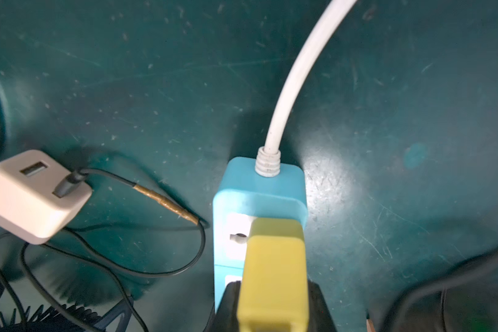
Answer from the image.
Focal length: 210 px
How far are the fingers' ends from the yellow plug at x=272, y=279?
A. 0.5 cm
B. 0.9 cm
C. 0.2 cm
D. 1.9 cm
D. 1.9 cm
